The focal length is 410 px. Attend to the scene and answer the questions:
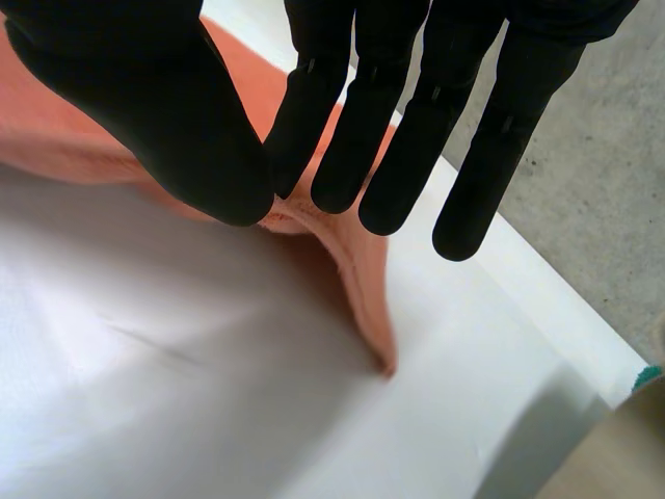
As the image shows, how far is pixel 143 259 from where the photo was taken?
0.212 meters

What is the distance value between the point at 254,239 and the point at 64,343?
12.0 cm

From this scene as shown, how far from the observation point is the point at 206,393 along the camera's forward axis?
18.5 cm

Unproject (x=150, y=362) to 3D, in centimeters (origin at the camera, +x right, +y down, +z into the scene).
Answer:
(-7.9, 5.2, 18.1)

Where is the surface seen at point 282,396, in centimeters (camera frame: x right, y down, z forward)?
(-2.3, 7.5, 20.3)

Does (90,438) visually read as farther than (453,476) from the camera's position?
No

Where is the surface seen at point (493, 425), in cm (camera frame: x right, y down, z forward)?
(10.7, 11.7, 26.5)

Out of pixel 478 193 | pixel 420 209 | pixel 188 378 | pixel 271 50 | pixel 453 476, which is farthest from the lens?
pixel 271 50

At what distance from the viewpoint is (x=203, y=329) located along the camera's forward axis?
0.673 feet

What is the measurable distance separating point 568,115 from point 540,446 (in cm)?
39.8

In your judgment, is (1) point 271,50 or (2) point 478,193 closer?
(2) point 478,193

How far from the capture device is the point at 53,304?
6.93 inches

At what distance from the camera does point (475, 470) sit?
0.234m

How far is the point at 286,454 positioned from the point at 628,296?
48.9cm

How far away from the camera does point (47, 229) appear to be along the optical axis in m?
0.197

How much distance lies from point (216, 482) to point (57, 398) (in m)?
0.069

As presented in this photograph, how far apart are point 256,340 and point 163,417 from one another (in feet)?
0.198

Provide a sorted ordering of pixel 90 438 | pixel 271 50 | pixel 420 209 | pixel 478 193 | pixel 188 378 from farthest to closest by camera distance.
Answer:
pixel 271 50 → pixel 420 209 → pixel 188 378 → pixel 90 438 → pixel 478 193

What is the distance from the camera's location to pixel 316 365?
0.739 feet

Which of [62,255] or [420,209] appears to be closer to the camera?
[62,255]

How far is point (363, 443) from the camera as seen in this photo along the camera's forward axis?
0.209 meters

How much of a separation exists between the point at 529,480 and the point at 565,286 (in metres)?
0.330

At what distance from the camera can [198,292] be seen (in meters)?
0.217
